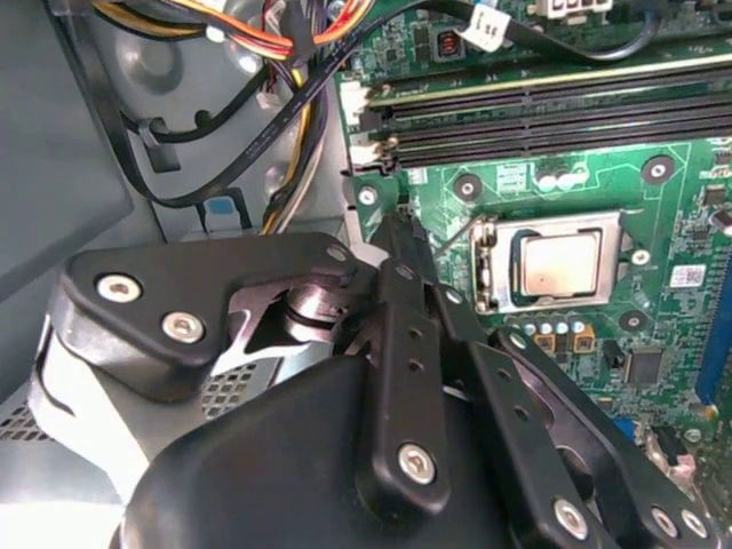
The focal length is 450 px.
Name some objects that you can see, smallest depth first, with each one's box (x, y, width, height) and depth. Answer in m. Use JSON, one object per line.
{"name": "black cable", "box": [58, 16, 188, 192], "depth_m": 0.131}
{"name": "multicolored wire bundle", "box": [157, 0, 217, 61], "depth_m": 0.139}
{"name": "black cable", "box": [120, 0, 539, 209], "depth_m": 0.147}
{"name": "black cable", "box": [120, 66, 149, 78], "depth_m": 0.192}
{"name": "green motherboard", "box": [337, 0, 395, 532], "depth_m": 0.194}
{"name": "silver CPU processor", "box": [470, 210, 152, 103], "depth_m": 0.201}

